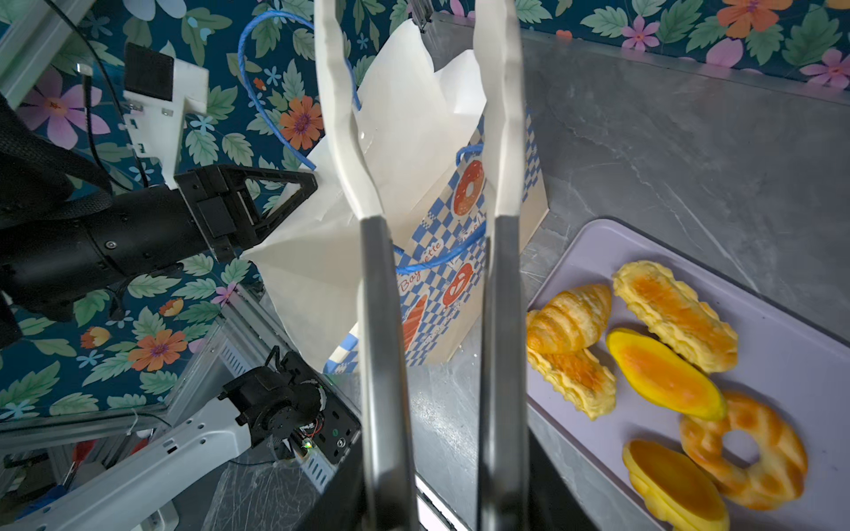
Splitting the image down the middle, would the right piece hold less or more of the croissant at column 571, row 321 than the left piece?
more
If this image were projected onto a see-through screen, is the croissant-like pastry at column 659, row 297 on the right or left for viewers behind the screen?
left
